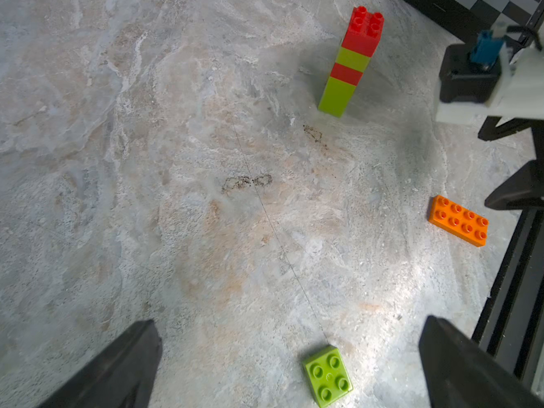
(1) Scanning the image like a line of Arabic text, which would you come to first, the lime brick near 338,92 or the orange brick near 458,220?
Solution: the orange brick
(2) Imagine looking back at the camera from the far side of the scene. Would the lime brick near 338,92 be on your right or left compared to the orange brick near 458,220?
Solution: right
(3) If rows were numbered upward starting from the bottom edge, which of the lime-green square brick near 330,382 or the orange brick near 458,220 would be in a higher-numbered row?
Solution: the orange brick
